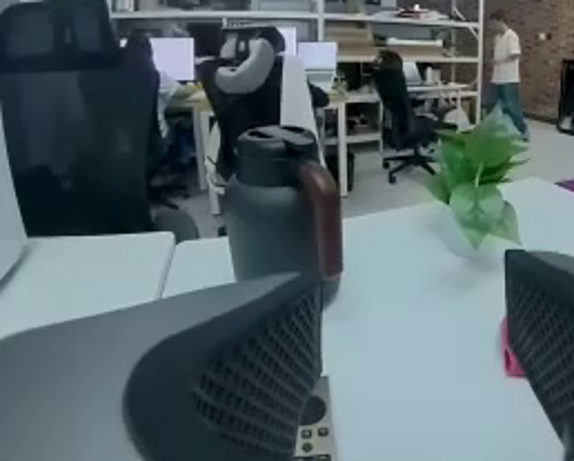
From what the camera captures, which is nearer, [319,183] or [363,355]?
[319,183]

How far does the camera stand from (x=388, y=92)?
7.355ft

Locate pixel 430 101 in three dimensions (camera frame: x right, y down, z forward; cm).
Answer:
(139.9, -124.5, 297.5)

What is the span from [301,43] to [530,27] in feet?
13.558

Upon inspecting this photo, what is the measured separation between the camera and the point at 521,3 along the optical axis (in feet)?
11.582

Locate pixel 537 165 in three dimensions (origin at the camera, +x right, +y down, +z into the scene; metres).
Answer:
(2.386, -0.473, 2.647)

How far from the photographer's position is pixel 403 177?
2641mm

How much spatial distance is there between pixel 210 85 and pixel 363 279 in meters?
1.361

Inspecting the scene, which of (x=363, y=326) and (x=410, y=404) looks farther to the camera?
(x=363, y=326)

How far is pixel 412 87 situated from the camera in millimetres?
2683

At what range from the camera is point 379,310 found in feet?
1.416

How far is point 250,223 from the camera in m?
0.382

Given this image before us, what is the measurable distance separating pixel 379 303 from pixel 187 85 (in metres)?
2.474

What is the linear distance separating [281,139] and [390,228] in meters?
0.320

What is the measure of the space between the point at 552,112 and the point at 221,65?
16.288 feet

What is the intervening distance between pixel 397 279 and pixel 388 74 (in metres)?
2.084

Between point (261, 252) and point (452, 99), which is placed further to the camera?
point (452, 99)

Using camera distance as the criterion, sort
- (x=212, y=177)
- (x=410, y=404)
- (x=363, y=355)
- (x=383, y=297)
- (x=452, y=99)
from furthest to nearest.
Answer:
(x=452, y=99) → (x=212, y=177) → (x=383, y=297) → (x=363, y=355) → (x=410, y=404)

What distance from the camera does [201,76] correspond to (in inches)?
61.20

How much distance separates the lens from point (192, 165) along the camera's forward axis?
2701 mm

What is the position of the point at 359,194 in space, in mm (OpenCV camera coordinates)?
(512, -244, 2449)

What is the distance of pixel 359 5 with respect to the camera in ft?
8.870

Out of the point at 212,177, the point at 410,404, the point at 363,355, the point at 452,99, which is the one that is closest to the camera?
the point at 410,404
